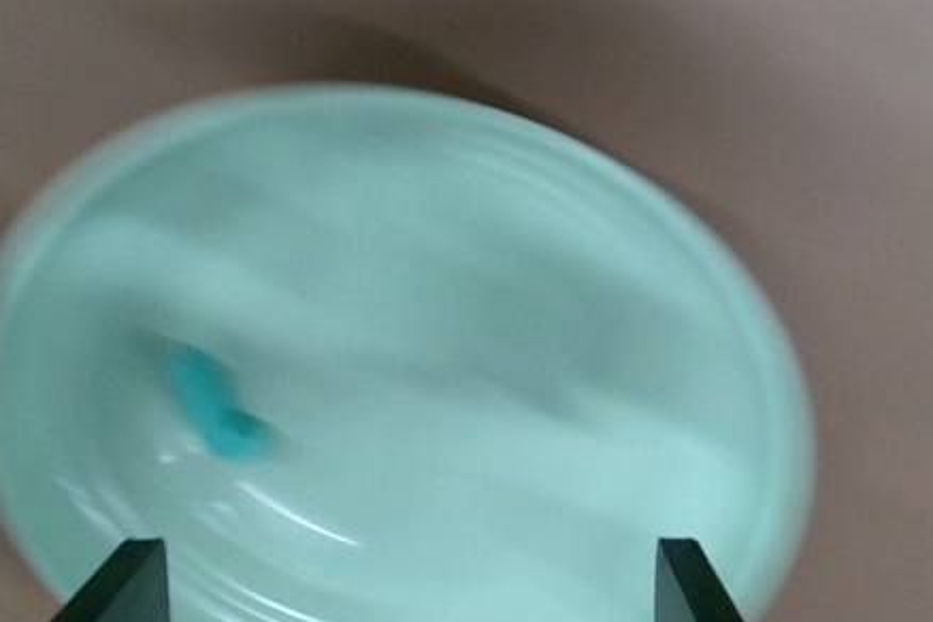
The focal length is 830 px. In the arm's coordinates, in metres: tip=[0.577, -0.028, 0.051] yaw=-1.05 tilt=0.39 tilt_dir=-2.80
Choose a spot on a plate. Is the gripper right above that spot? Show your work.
Plate: at (495, 371)
Where the gripper would land: (440, 387)
Gap right in the picture ≈ 0.014 m
Gap up in the picture ≈ 0.006 m
Picture right, in the arm's axes = (cos(yaw), sin(yaw)) = (cos(-1.05), sin(-1.05)) = (0.498, -0.867)
Picture up, in the arm's axes = (-sin(yaw), cos(yaw)) = (0.867, 0.498)
Move = gap right × picture right + gap up × picture up = 0.014 × (0.498, -0.867) + 0.006 × (0.867, 0.498) = (0.012, -0.009) m
New position = tip + move = (0.577, -0.028) + (0.012, -0.009) = (0.589, -0.037) m
Distance to move = √(0.012² + (-0.009)²) = 0.015 m
Lined up (within 0.02 m)? 0.015 < 0.02, so yes
